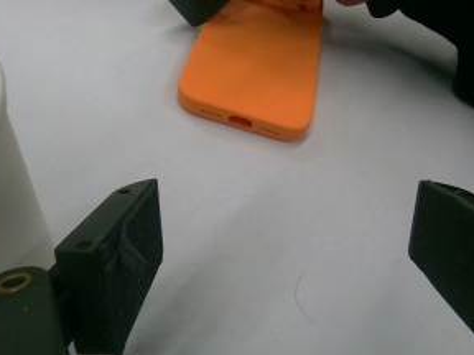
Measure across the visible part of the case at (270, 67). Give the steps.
Actual size ≈ 7.7 cm
Opposite edges: (187, 59), (316, 72)
Size in the image = √((316 - 187)² + (72 - 59)²) = 130 px
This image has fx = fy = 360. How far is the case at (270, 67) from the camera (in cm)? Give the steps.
Distance = focal length · actual size / size in the image = 360 · 7.7 / 130 = 21.3 cm
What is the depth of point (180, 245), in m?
0.149
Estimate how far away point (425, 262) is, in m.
0.098
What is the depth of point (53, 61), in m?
0.187
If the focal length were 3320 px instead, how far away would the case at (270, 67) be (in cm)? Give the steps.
Distance = focal length · actual size / size in the image = 3320 · 7.7 / 130 = 196.6 cm
